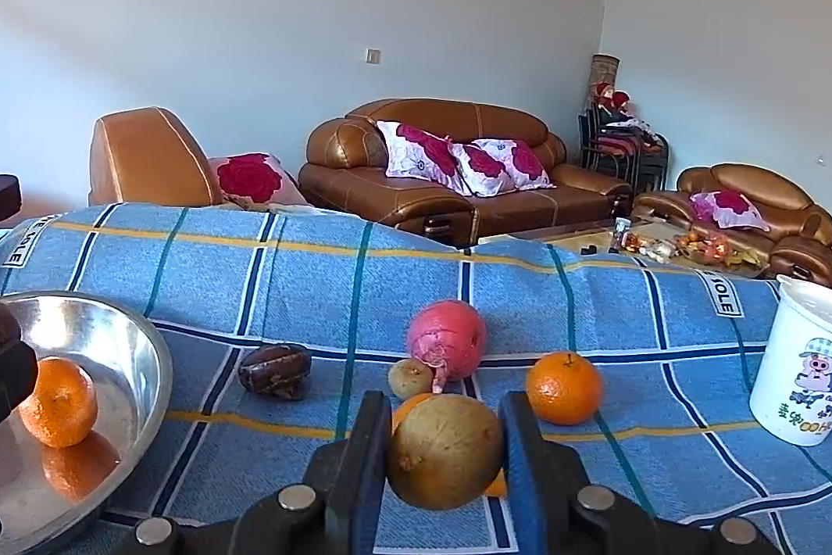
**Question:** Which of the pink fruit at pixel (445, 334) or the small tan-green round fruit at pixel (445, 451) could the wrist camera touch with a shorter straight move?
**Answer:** the small tan-green round fruit

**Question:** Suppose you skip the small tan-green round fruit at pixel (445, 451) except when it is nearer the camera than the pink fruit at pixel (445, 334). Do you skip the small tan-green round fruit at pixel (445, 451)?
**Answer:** no

